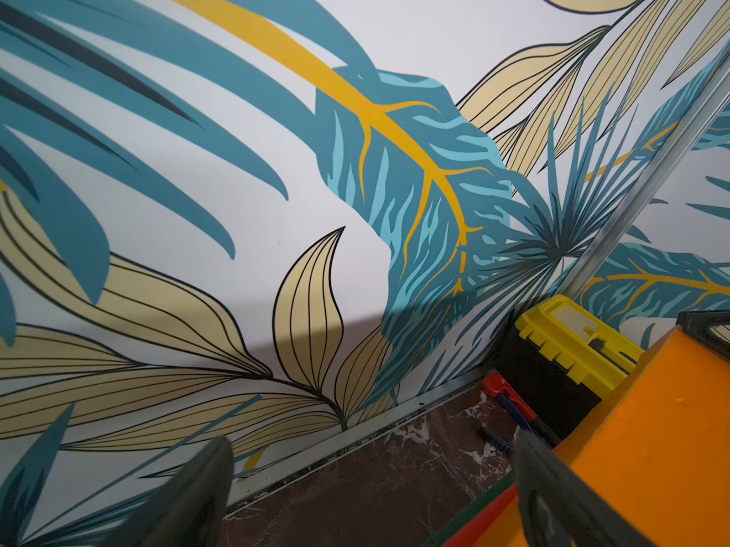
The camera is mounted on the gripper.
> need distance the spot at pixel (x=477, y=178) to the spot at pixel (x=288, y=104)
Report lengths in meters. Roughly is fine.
0.22
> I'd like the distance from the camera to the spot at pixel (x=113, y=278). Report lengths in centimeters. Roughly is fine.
20
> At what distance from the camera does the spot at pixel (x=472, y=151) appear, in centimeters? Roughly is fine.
30
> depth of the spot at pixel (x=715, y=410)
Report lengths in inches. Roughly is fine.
8
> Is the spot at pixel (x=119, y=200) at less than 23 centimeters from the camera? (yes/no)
Yes.
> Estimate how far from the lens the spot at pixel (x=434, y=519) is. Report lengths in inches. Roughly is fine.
17
